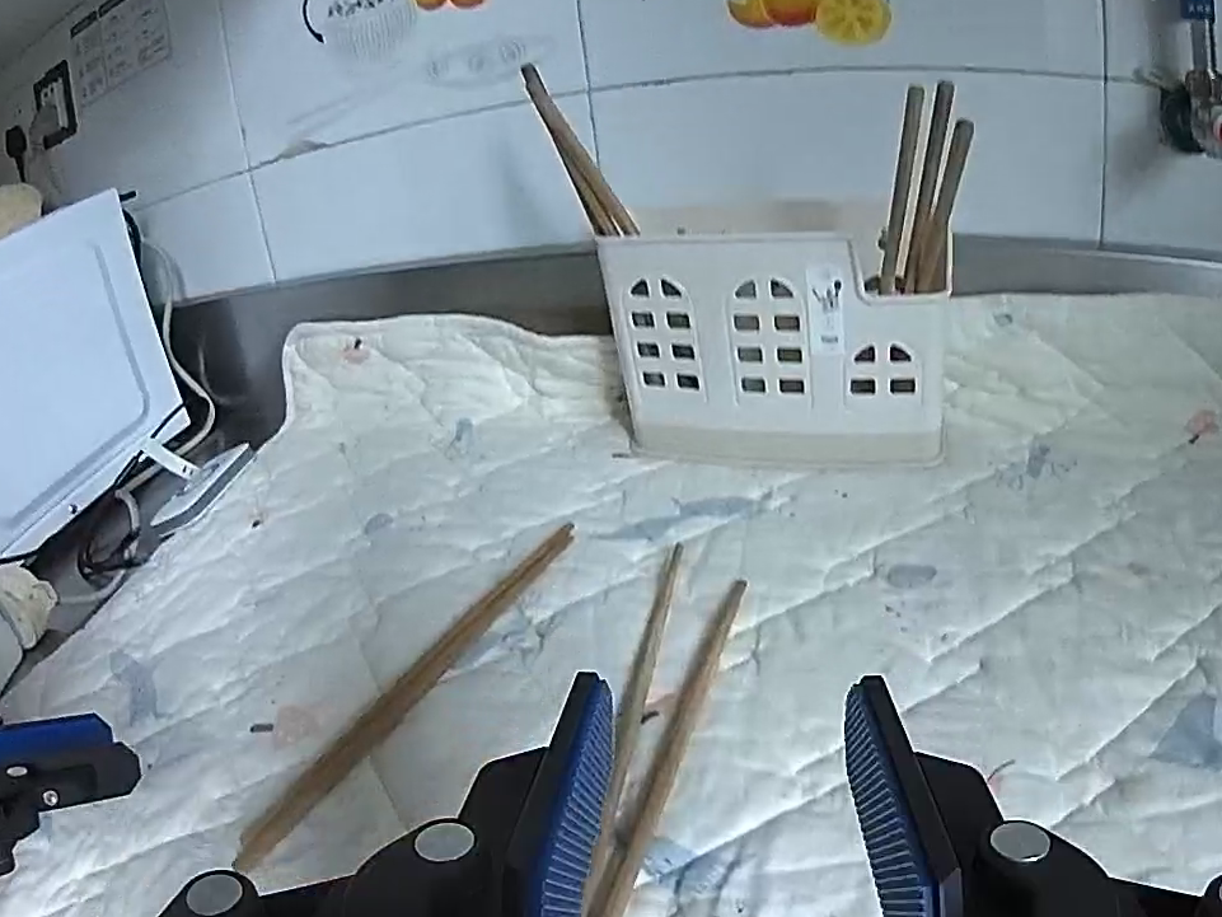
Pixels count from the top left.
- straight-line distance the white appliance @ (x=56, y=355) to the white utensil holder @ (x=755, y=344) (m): 0.559
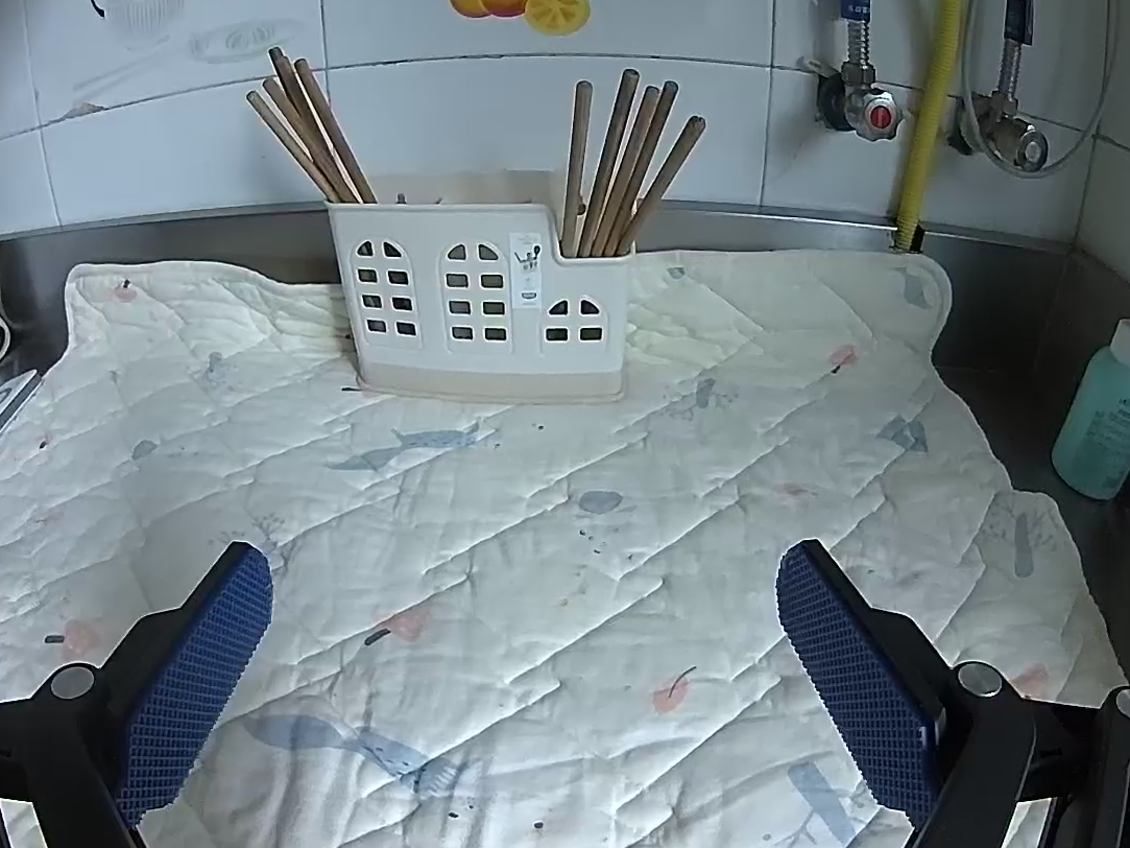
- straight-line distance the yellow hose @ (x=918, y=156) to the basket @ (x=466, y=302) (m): 0.356
